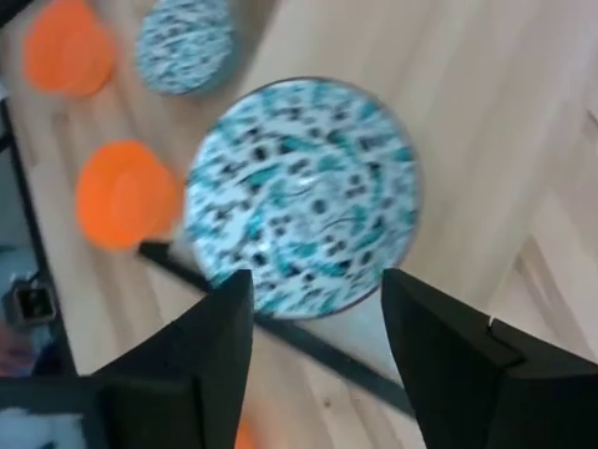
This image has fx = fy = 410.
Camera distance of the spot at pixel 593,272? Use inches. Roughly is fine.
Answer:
Estimated at 13 inches.
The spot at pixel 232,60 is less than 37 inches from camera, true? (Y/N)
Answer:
Y
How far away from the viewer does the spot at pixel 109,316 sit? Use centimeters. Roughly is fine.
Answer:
Close to 47 centimeters.
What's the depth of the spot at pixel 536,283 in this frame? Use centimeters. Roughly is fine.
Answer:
It's 34 centimeters away.
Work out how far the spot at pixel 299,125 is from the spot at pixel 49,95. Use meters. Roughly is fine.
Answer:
I'd say 0.50 meters.
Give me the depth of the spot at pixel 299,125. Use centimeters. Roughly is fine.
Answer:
Its depth is about 20 centimeters.
